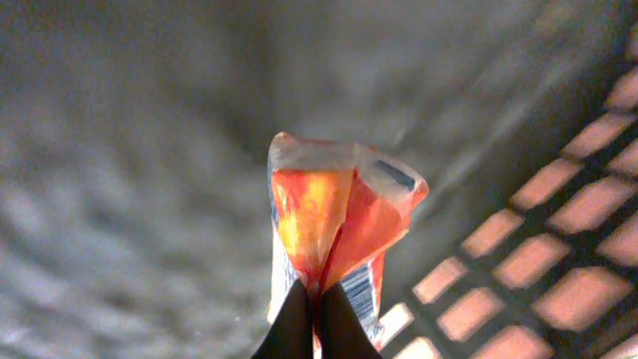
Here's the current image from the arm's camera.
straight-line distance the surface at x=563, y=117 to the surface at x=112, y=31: 20.7 cm
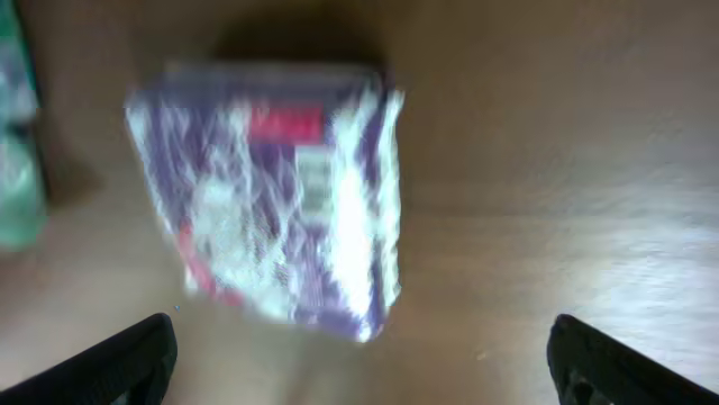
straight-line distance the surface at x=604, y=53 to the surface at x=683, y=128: 4.8 cm
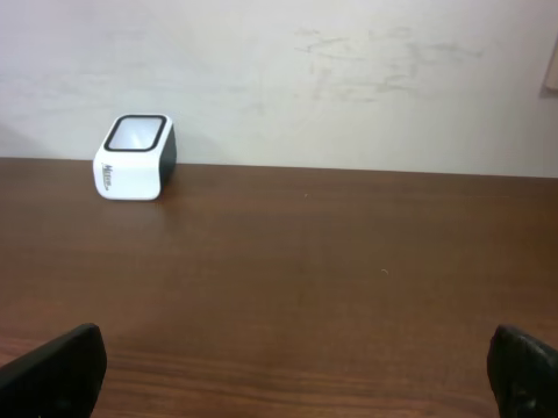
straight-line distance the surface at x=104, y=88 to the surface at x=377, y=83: 43.1 cm
